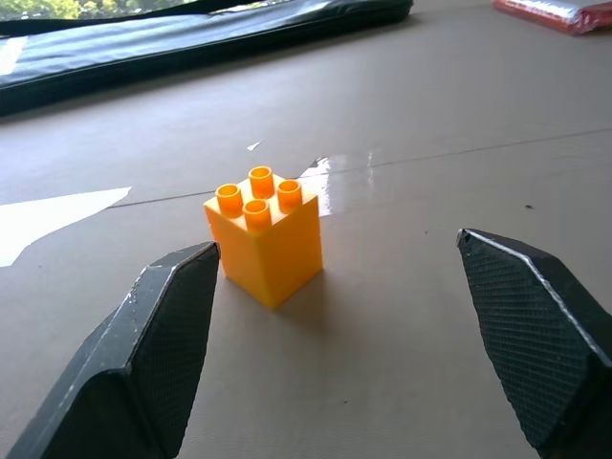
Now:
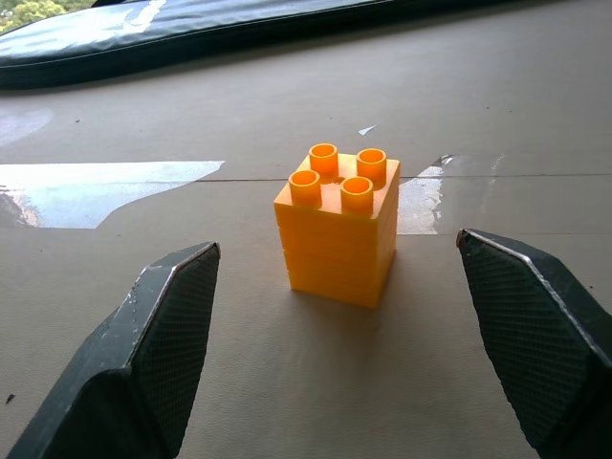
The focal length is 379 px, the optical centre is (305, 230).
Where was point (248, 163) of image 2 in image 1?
[155, 186]
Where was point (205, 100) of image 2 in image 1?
[96, 135]
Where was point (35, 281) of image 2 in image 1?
out of view
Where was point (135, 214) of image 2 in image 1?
[52, 246]
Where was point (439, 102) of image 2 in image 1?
[309, 117]
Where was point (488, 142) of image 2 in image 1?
[350, 144]
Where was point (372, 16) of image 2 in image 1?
[241, 49]
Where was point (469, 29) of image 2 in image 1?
[324, 56]
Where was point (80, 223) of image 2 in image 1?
out of view
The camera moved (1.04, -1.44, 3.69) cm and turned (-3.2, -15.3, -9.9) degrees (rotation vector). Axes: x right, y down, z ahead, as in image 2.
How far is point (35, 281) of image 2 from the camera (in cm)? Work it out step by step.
In image 1: out of view, so can't triangulate
Depth ≈ 17.0 cm
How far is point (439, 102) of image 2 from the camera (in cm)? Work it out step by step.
In image 1: (309, 117)
Lens distortion: small
Without the rotation = (309, 117) rotated by (3.2, 15.3, 9.9) degrees = (437, 99)
Parallax in y = 99 - 102 = -3 px, too small to triangulate
Depth ≈ 24.6 cm
